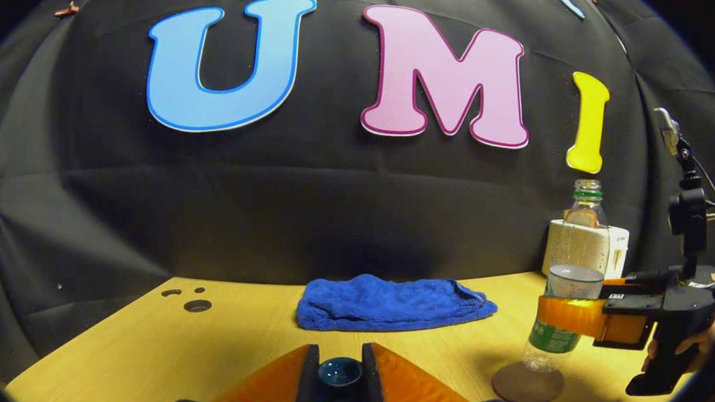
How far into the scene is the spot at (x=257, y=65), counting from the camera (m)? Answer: 0.372 m, roughly.
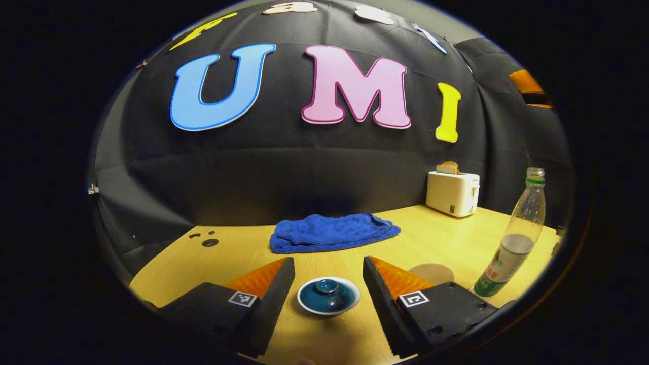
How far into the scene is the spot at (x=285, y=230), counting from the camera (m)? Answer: 0.416 m, roughly.
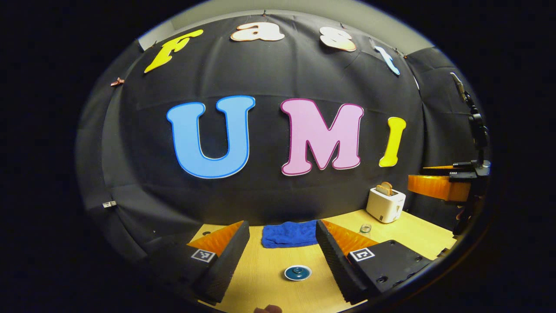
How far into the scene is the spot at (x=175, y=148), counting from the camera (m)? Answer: 0.390 m, roughly.
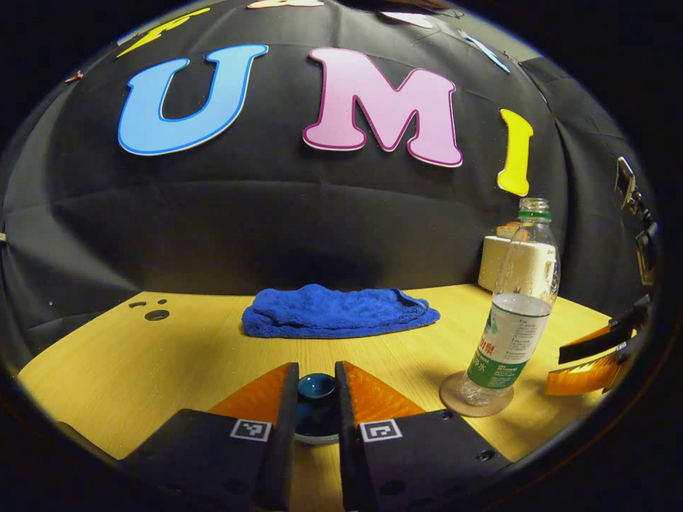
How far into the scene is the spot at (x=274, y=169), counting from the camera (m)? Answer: 0.355 m, roughly.
